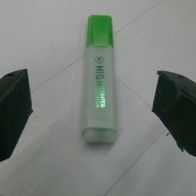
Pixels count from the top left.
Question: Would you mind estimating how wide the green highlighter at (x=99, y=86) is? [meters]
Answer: 0.024 m

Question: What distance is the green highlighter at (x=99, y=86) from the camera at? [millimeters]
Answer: 134 mm

